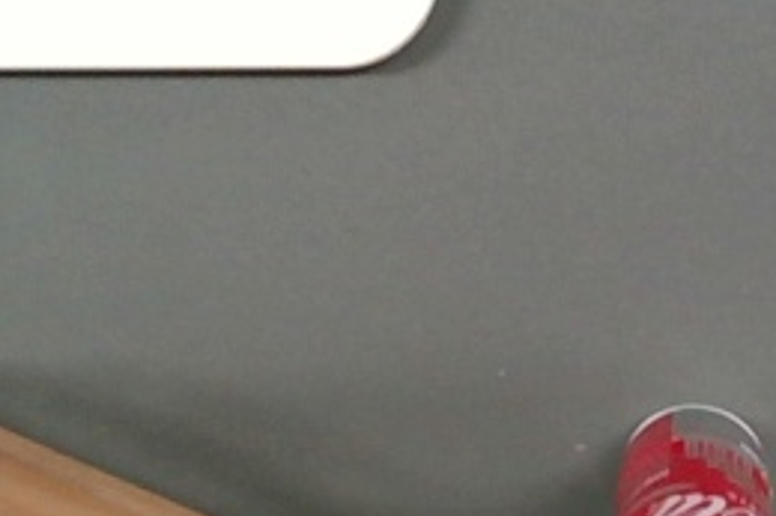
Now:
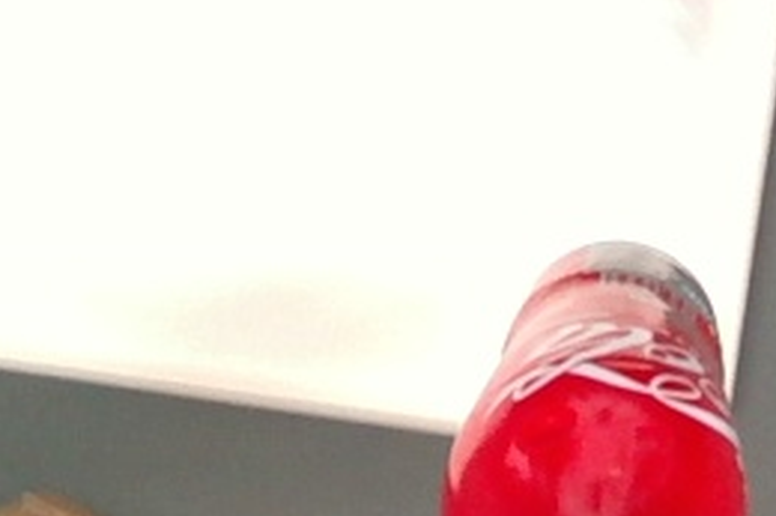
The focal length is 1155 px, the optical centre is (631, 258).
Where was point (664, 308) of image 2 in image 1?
moved
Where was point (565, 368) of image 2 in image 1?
moved
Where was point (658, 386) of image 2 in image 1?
moved
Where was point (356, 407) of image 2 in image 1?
out of view
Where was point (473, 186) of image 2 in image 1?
out of view
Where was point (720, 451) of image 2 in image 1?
moved
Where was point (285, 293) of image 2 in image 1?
out of view
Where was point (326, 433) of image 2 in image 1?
out of view
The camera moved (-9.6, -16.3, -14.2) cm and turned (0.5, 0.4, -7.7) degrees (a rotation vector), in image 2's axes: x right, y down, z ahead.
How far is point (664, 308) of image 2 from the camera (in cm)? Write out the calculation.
In image 1: it moved, so can't triangulate
Depth by eye ≈ 20.9 cm
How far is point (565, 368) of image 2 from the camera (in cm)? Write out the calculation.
In image 1: it moved, so can't triangulate
Depth by eye ≈ 17.7 cm
